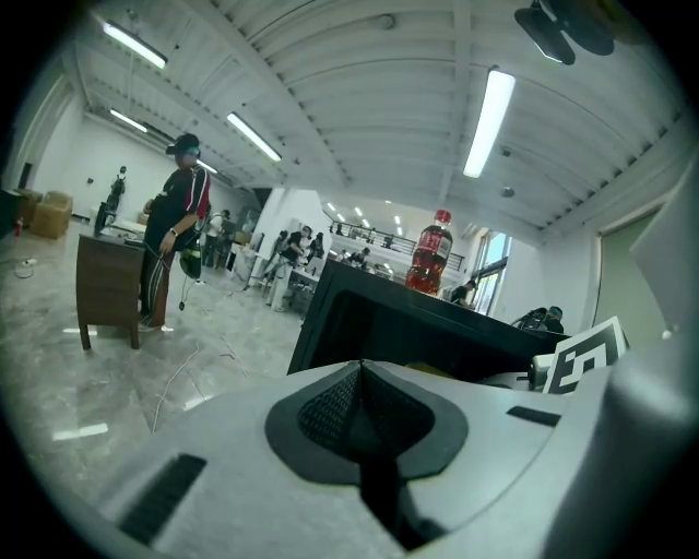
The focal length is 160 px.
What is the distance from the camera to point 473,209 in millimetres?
2373

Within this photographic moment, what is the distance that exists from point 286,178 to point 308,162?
1157 millimetres

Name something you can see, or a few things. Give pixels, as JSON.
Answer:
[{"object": "standing person", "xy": [176, 235]}]

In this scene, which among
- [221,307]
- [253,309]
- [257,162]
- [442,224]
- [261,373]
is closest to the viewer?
[442,224]

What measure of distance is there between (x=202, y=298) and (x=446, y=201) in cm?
425.0

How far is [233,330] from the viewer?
1.649 meters

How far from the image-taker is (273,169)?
11.133 feet

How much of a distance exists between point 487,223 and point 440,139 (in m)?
1.663

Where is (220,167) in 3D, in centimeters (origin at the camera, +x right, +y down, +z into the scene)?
(-401.6, -333.8, 355.5)

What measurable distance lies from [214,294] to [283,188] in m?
3.095

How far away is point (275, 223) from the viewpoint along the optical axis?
367.1cm

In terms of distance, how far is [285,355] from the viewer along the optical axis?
1.682m

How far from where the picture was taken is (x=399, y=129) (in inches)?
62.45

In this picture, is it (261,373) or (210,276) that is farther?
(210,276)

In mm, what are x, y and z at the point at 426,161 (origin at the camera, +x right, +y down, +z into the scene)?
(1020, -1677, 1941)

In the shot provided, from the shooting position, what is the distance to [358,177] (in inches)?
119.09

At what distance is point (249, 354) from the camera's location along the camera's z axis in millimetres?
1423

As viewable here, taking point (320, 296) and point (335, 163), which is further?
point (335, 163)
